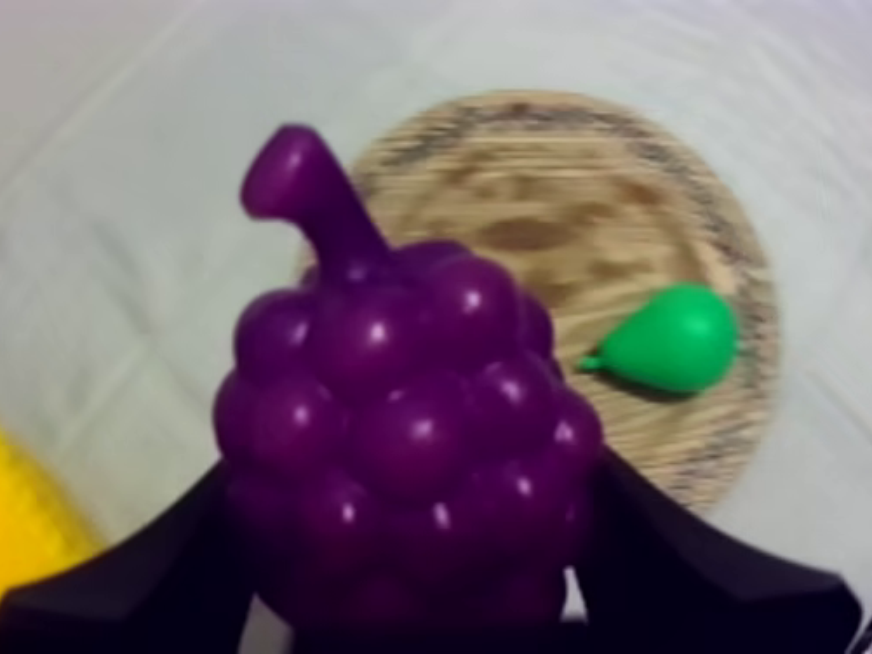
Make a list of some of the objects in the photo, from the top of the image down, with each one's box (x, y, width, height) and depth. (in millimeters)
round woven placemat: [353, 92, 425, 418]; 447 mm
green toy pear: [580, 284, 158, 109]; 364 mm

